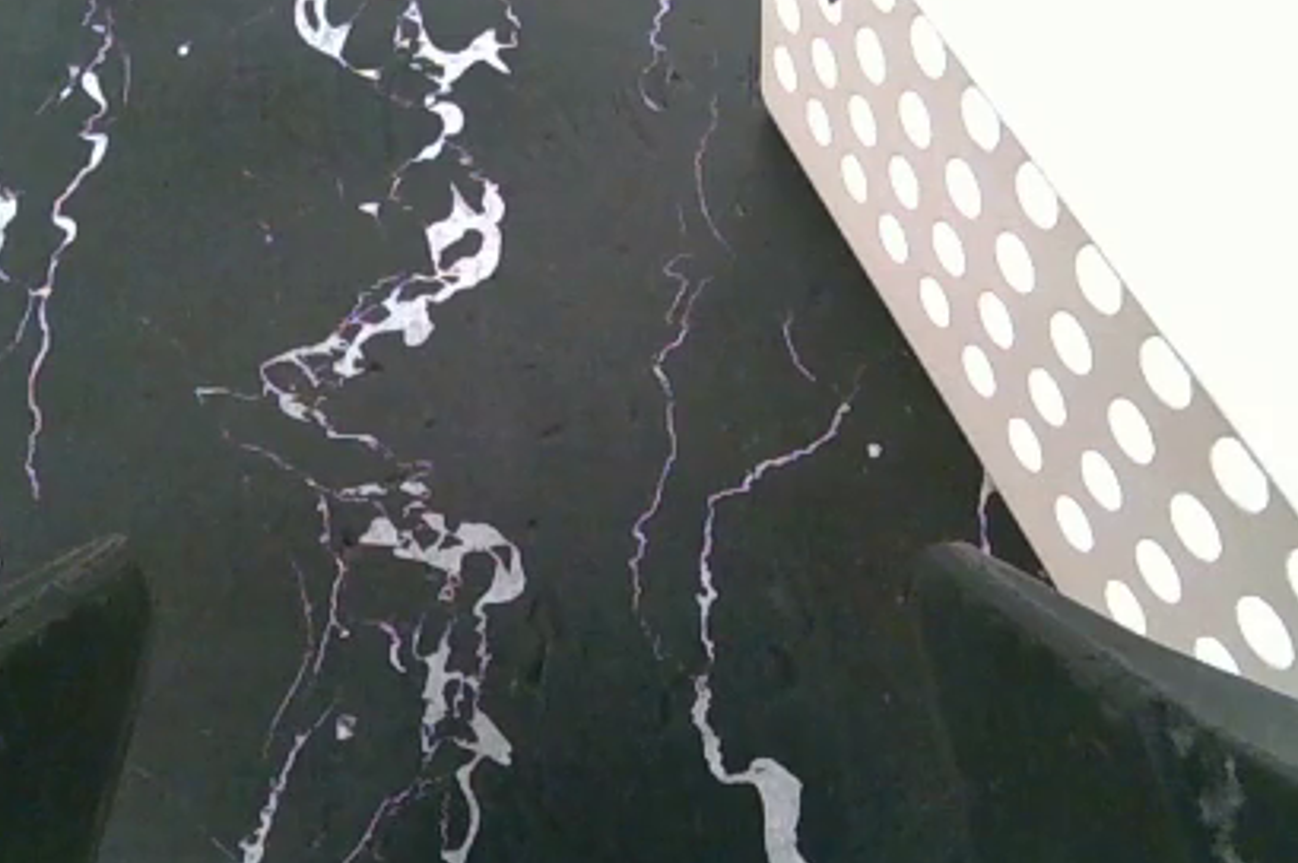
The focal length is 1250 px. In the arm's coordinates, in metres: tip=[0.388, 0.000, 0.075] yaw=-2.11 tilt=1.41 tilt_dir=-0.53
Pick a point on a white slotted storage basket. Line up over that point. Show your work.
White slotted storage basket: at (1172, 65)
Spot straight below the gripper: (562, 735)
Offset right in the picture ≈ 0.129 m
Offset up in the picture ≈ 0.135 m
Picture right, in the arm's axes = (cos(yaw), sin(yaw)) = (cos(-2.11), sin(-2.11)) = (-0.513, -0.858)
Picture up, in the arm's axes = (-sin(yaw), cos(yaw)) = (0.858, -0.513)
Move = offset right × picture right + offset up × picture up = 0.129 × (-0.513, -0.858) + 0.135 × (0.858, -0.513) = (0.050, -0.180) m
New position = tip + move = (0.388, 0.000) + (0.050, -0.180) = (0.438, -0.180) m
Distance to move = √(0.050² + (-0.180)²) = 0.187 m
Lined up already (within 0.02 m)? 0.187 ≥ 0.02, so no
